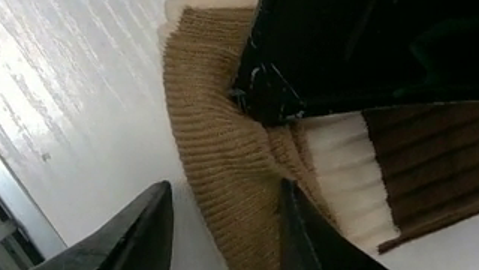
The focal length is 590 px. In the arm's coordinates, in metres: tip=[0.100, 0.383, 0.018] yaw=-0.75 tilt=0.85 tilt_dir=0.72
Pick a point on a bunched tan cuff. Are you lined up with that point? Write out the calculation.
Bunched tan cuff: at (216, 144)
Going straight down, the gripper lands at: (223, 199)
Offset right in the image ≈ -0.002 m
Offset up in the image ≈ 0.014 m
Image right, in the arm's axes = (cos(yaw), sin(yaw)) = (cos(-0.75), sin(-0.75)) = (0.732, -0.682)
Image up, in the arm's axes = (-sin(yaw), cos(yaw)) = (0.682, 0.732)
Move = offset right * image right + offset up * image up = -0.002 * (0.732, -0.682) + 0.014 * (0.682, 0.732) = (0.008, 0.012) m
Goal = tip + move = (0.100, 0.383) + (0.008, 0.012) = (0.108, 0.395) m
Distance to move = sqrt(0.008^2 + 0.012^2) = 0.014 m
Lined up (within 0.02 m)? 0.014 < 0.02, so yes
